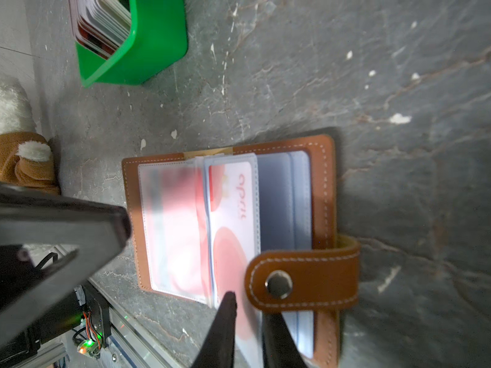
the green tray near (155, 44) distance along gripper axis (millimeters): 84
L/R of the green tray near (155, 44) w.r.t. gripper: left
